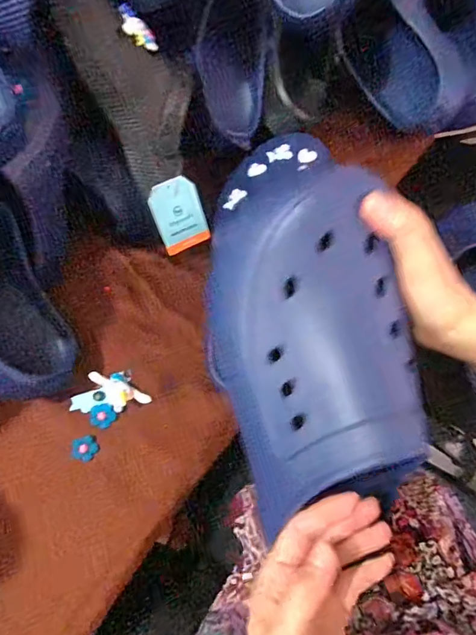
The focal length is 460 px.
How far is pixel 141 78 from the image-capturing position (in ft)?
1.408

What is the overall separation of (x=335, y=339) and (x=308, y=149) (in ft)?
0.995

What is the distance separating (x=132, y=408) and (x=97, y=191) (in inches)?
9.13

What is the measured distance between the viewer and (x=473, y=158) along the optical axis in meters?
0.776

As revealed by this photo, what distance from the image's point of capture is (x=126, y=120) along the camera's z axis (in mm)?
441

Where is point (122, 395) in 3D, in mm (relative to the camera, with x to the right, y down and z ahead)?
(-116, 78, 456)

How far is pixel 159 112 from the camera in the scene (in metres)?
0.442

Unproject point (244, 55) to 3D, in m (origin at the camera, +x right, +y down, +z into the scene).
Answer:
(0.007, -0.290, 0.503)

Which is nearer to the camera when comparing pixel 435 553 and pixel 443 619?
pixel 443 619

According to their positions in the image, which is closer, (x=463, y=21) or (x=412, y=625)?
(x=412, y=625)

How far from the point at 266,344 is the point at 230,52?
36.7cm

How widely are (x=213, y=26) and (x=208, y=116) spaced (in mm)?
86

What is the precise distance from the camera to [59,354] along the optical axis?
0.463 metres

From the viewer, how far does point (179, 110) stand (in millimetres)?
445

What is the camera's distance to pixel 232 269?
292mm

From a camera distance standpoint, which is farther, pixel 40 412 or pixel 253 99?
pixel 253 99

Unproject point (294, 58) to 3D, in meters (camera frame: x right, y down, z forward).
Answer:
(0.071, -0.325, 0.571)

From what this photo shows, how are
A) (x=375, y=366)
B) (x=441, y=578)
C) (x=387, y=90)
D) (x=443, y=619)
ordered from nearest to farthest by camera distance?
1. (x=375, y=366)
2. (x=443, y=619)
3. (x=441, y=578)
4. (x=387, y=90)

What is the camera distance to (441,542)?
42.1 cm

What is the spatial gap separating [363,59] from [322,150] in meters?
0.143

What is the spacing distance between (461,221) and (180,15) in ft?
1.834

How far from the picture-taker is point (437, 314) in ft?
0.943

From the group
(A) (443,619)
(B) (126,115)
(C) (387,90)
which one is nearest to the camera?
(A) (443,619)
